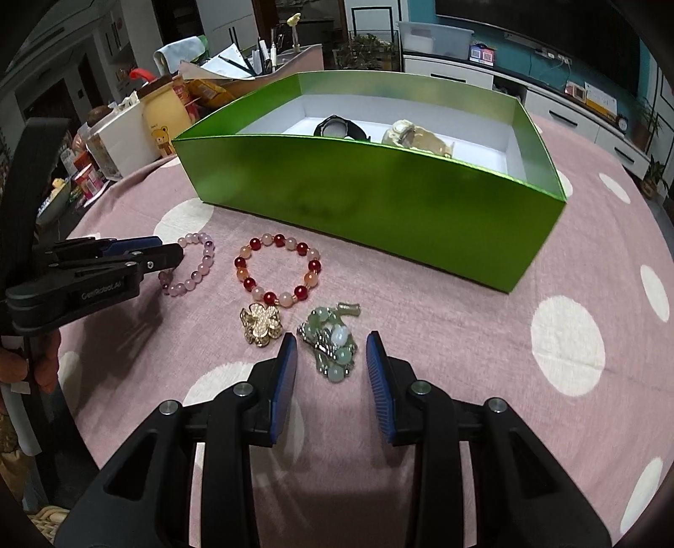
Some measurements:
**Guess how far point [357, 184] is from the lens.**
about 12.9 cm

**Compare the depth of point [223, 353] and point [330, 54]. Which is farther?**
point [330, 54]

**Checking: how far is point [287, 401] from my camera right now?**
about 9.1 cm

